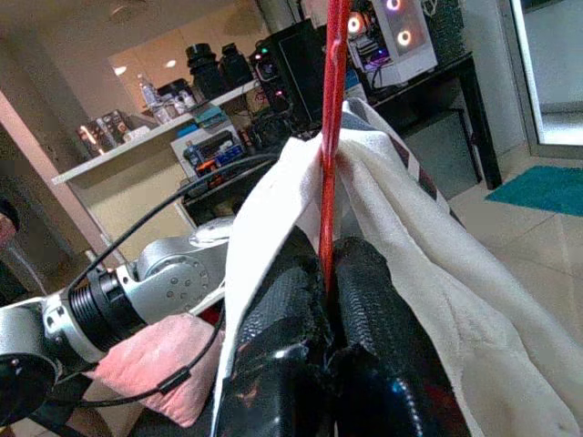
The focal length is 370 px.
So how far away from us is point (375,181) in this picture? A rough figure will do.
117 mm
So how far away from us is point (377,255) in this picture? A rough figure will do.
83 mm
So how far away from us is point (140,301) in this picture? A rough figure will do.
290 mm
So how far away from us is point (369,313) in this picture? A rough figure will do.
62 mm
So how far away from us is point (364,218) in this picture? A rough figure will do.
113 mm
